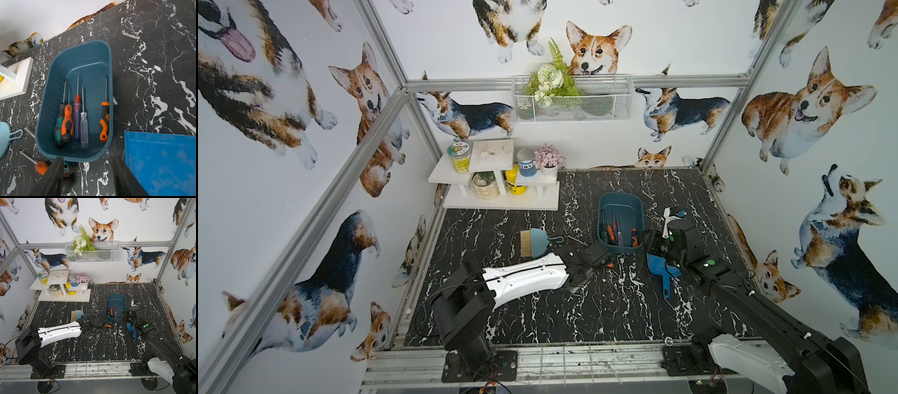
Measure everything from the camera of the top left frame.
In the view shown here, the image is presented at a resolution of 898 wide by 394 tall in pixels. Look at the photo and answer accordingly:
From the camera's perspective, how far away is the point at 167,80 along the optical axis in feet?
0.81

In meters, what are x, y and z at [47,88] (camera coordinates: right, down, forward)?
(-0.128, -0.023, 0.267)

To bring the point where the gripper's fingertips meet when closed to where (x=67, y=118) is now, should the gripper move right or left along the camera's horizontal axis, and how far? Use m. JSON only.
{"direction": "left", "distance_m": 0.063}

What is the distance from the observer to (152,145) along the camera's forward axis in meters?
0.21

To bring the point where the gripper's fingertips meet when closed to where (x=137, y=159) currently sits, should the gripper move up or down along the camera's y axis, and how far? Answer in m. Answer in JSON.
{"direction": "down", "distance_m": 0.052}

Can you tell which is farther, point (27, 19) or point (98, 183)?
point (27, 19)

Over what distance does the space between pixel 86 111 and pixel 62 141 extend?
0.286 feet

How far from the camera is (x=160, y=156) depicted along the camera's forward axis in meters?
0.20

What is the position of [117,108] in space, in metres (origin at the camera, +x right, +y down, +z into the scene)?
(0.043, 0.023, 0.256)

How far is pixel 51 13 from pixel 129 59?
0.37 meters

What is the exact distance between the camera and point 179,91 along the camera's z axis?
23.1 cm

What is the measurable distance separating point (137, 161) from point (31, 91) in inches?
15.12

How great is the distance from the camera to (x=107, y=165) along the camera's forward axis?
219mm

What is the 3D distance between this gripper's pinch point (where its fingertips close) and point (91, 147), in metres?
0.15

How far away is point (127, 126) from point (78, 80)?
0.585 ft

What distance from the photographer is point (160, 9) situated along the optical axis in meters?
0.32

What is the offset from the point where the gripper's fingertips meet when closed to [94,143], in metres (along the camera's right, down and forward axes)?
(0.000, 0.041, 0.147)

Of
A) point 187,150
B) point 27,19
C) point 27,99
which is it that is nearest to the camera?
point 187,150

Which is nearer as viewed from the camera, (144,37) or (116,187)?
(116,187)

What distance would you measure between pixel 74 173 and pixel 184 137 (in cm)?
22.1

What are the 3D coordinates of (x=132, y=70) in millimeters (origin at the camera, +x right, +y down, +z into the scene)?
(82, -63, 281)

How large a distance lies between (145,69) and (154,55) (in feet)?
0.13

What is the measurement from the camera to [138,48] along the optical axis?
300 mm

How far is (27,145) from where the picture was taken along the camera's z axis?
11.76 inches

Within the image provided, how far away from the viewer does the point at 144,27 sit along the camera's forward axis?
31.8 cm

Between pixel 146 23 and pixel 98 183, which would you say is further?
pixel 146 23

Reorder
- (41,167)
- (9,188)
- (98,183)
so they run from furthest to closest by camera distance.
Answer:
1. (9,188)
2. (41,167)
3. (98,183)
